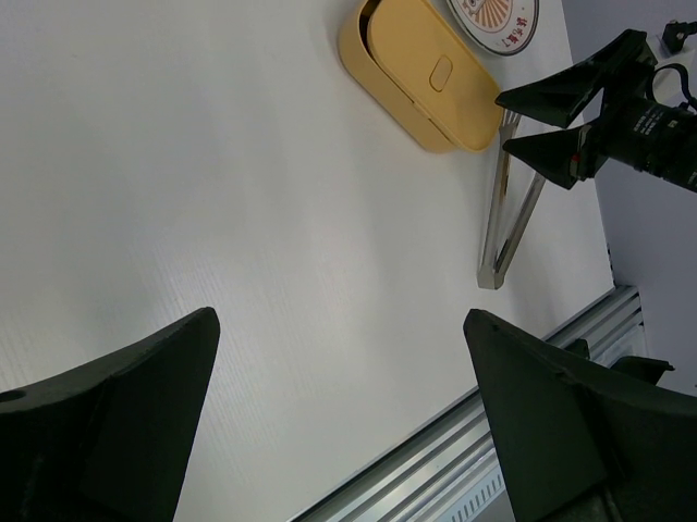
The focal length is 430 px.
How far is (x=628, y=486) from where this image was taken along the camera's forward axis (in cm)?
6.8

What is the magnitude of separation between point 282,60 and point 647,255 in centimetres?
72.0

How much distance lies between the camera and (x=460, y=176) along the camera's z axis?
0.530 metres

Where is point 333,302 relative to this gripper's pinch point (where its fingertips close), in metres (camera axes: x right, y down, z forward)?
(-0.015, 0.019, 0.277)

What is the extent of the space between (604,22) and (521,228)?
418 millimetres

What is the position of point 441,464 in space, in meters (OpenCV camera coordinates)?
(0.109, 0.238, 0.502)

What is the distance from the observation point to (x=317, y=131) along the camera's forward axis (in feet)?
1.377

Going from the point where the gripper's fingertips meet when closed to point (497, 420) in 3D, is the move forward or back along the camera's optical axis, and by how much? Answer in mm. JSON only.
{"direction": "back", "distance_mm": 28}

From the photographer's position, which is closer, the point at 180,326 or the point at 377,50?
the point at 180,326

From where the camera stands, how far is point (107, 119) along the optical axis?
320 mm

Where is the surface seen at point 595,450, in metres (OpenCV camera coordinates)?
(0.044, 0.033, 0.075)

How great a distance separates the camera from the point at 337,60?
0.433 meters

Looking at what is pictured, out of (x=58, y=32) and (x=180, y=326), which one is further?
(x=58, y=32)

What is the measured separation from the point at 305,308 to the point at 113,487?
0.327 metres

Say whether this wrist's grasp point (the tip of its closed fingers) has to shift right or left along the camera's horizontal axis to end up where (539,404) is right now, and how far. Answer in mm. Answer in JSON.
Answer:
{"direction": "right", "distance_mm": 45}

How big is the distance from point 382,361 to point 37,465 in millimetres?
412

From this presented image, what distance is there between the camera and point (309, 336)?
411 millimetres

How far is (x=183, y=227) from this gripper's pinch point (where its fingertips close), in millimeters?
246

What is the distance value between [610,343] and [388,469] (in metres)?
0.494

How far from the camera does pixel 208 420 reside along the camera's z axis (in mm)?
356

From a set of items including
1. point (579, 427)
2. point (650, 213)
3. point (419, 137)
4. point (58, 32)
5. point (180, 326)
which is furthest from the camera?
point (650, 213)

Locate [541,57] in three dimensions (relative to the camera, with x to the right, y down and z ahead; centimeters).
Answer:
(28.8, -31.3, 63.2)

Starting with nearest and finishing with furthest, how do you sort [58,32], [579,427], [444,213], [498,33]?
[579,427] < [58,32] < [444,213] < [498,33]

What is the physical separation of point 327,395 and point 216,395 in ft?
0.362

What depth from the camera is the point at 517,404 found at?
10.8cm

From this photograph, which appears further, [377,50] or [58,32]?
[377,50]

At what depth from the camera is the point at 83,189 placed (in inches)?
12.22
